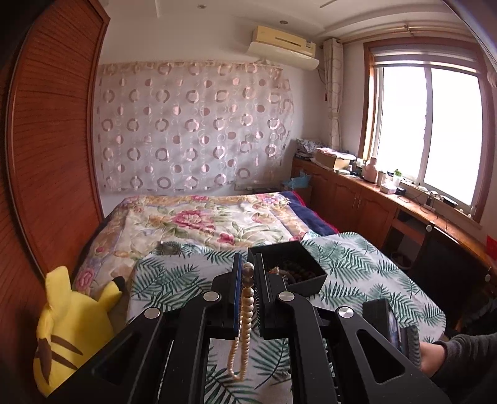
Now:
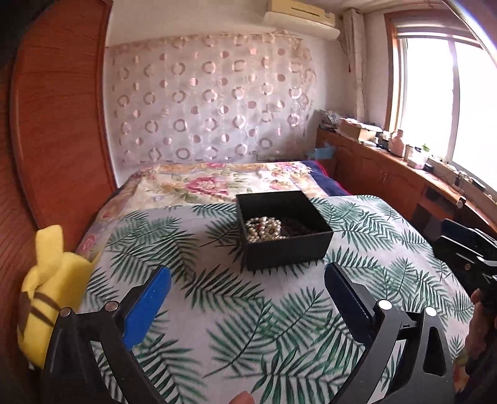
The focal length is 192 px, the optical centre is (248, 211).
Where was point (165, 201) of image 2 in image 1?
[156, 235]
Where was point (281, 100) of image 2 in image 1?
[260, 131]
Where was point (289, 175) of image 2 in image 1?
[269, 207]
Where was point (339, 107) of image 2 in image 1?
[315, 135]
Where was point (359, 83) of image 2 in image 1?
[335, 112]
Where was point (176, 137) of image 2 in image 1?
[157, 166]
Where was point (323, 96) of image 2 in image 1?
[300, 125]
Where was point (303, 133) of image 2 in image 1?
[279, 163]
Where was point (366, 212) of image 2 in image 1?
[347, 249]
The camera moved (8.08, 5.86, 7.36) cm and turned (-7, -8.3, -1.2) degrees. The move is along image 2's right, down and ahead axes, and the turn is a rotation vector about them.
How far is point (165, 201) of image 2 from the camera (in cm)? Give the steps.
Match in image 1: (156, 235)
Lens distortion: too large to triangulate
Depth by eye: about 96.7 cm
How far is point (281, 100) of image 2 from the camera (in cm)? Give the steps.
Match in image 1: (260, 131)
Lens distortion: too large to triangulate
Depth by eye: about 185.6 cm
